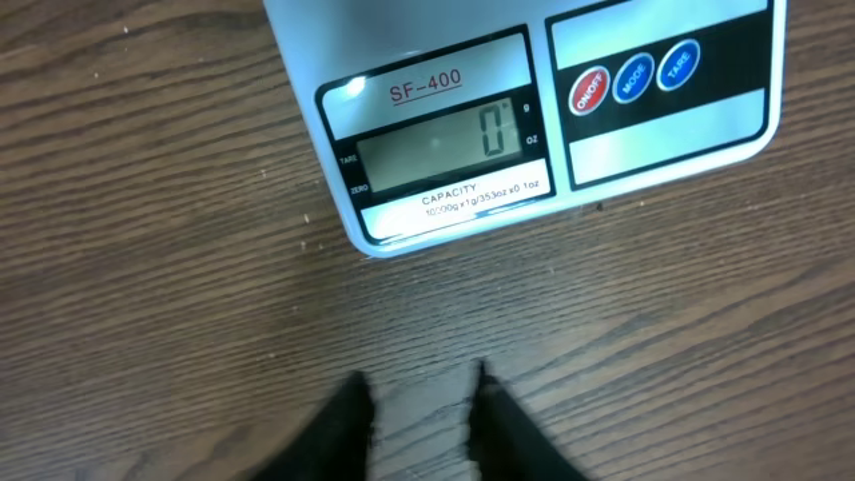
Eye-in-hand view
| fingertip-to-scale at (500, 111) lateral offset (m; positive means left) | -0.023 |
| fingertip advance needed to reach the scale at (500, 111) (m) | 0.073 |
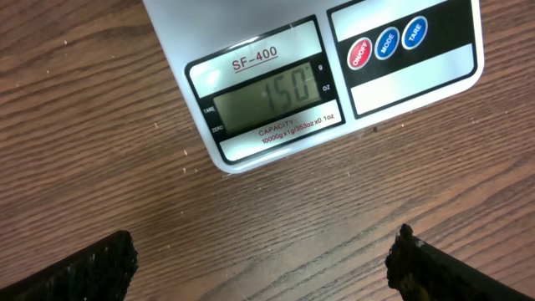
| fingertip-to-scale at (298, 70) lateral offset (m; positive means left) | -0.015 |
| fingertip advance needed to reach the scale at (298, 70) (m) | 0.068 |
